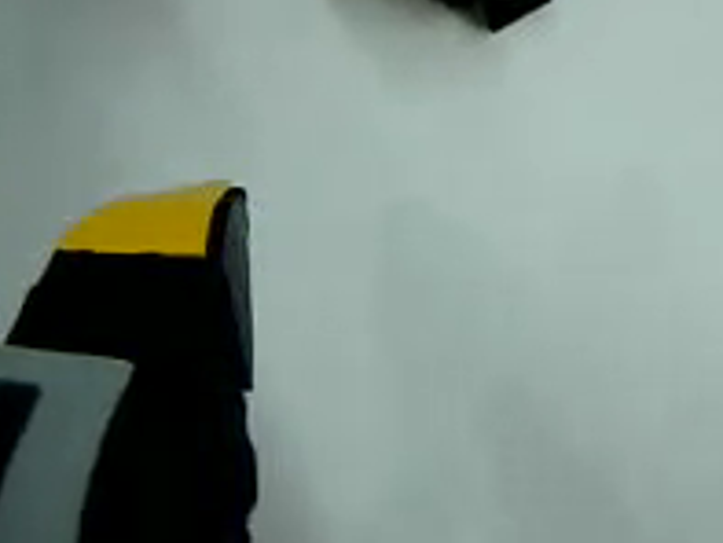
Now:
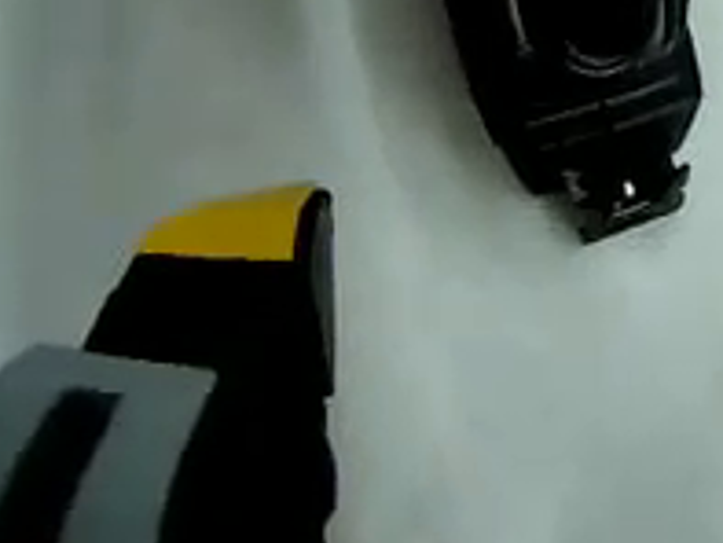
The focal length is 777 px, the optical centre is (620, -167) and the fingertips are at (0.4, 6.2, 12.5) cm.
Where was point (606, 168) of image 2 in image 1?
out of view
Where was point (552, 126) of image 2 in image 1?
out of view
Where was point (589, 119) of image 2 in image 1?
out of view
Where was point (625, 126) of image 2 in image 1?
out of view
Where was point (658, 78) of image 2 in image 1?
out of view
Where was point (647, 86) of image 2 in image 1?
out of view
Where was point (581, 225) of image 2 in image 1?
[485, 15]
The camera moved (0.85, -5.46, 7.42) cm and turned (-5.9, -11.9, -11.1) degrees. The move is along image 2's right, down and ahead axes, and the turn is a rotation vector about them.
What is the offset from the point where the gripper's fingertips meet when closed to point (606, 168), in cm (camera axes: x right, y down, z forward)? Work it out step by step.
Match in image 1: out of view, so can't triangulate
Depth ≈ 14.2 cm
Right of the camera ≈ -0.3 cm
Down from the camera ≈ 6.6 cm
Offset = (right, down, depth) - fingertips = (-0.3, 6.6, 14.2) - (0.4, 6.2, 12.5) = (-0.7, 0.4, 1.7) cm
If I closed now, would that point be between the fingertips? no
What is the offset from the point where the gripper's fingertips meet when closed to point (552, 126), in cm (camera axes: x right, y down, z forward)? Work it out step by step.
Match in image 1: out of view, so can't triangulate
Depth ≈ 13.4 cm
Right of the camera ≈ -1.2 cm
Down from the camera ≈ 5.3 cm
Offset = (right, down, depth) - fingertips = (-1.2, 5.3, 13.4) - (0.4, 6.2, 12.5) = (-1.6, -0.9, 0.9) cm
If I closed now, would that point be between the fingertips? maybe
